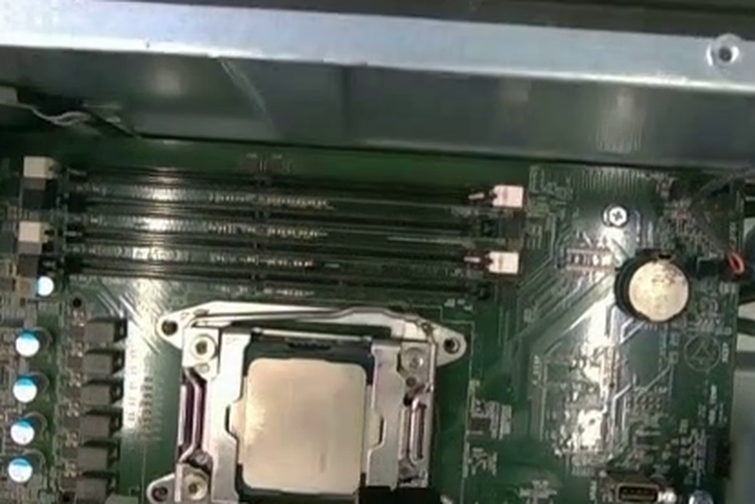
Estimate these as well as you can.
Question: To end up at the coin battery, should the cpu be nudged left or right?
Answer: right

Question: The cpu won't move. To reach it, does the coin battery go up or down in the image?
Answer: down

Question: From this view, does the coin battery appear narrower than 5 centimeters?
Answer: yes

